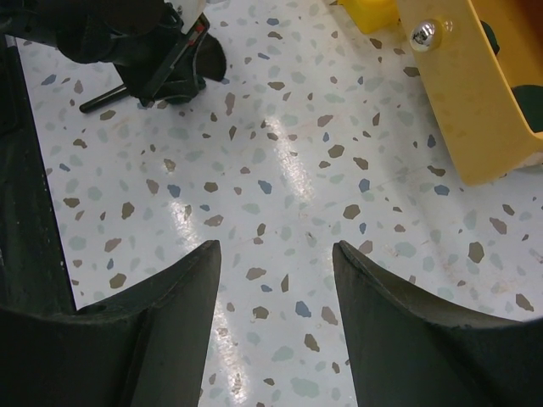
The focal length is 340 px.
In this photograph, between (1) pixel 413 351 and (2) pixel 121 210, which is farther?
(2) pixel 121 210

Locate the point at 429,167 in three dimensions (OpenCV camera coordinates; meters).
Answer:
(0.165, -0.045, 0.361)

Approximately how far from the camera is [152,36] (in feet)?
0.901

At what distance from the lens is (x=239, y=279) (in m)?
0.344

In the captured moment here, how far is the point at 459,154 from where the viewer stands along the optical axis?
0.247 metres

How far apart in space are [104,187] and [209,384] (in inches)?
9.58

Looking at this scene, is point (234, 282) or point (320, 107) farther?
point (320, 107)

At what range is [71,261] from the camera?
36.2 cm

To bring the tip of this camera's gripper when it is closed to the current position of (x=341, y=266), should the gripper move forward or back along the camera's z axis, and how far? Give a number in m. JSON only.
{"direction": "back", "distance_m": 0.018}

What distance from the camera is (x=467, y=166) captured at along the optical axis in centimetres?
24.1

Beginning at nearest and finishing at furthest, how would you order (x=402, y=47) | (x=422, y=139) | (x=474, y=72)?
(x=474, y=72), (x=422, y=139), (x=402, y=47)

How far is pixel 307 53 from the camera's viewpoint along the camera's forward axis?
1.346 feet

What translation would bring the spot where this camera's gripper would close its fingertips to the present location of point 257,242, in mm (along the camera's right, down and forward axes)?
(-20, 18, 203)

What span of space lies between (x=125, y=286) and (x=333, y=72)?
0.339 m

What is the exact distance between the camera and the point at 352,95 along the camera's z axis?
39.1 cm

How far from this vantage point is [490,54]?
0.196 meters

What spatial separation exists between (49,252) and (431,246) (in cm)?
41.0

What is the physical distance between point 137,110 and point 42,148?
12.4 centimetres

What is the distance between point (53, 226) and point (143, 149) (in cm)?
13.3

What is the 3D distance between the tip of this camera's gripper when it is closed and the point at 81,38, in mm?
193

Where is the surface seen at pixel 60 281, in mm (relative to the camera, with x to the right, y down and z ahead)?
(-234, 78, 355)

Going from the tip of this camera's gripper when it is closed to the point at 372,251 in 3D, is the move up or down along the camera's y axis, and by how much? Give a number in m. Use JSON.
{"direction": "down", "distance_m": 0.026}

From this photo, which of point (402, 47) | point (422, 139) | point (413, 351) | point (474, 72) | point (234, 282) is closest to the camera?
point (413, 351)

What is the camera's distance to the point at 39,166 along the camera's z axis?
394mm

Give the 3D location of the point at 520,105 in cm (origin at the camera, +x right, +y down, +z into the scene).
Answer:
(19.0, -8.1, 25.8)

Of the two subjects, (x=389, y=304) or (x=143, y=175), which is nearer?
(x=389, y=304)

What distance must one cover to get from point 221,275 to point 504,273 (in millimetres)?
284
